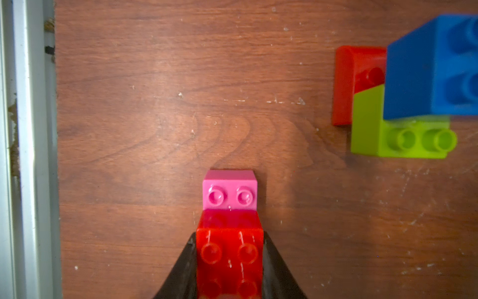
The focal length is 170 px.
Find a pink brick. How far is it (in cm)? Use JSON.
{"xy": [229, 187], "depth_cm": 9.4}
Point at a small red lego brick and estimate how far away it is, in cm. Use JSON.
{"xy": [229, 233], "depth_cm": 7.8}
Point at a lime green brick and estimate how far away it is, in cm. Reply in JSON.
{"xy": [415, 137], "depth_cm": 7.1}
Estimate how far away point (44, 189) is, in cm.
12.1
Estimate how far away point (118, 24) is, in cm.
11.1
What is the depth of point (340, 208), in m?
0.117
